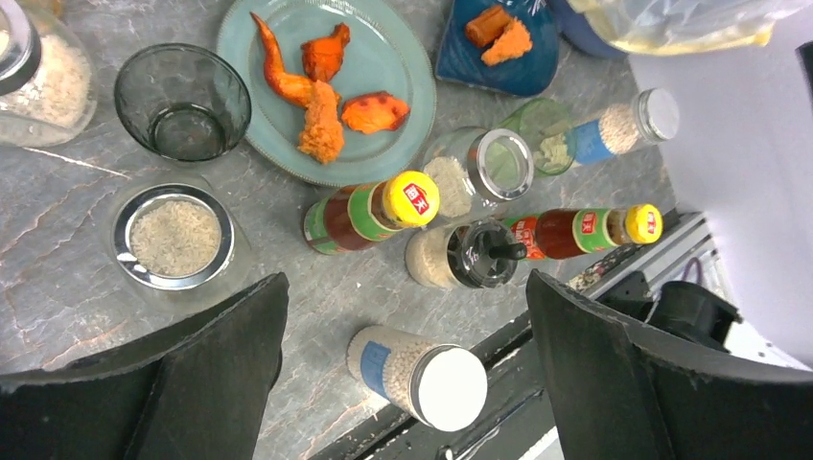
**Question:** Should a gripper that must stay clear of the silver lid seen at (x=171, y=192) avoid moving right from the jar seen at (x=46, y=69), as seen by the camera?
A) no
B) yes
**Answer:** B

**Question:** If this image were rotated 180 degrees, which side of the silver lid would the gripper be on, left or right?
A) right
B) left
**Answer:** B

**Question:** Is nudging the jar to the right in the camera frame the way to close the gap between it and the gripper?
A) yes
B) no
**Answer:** A

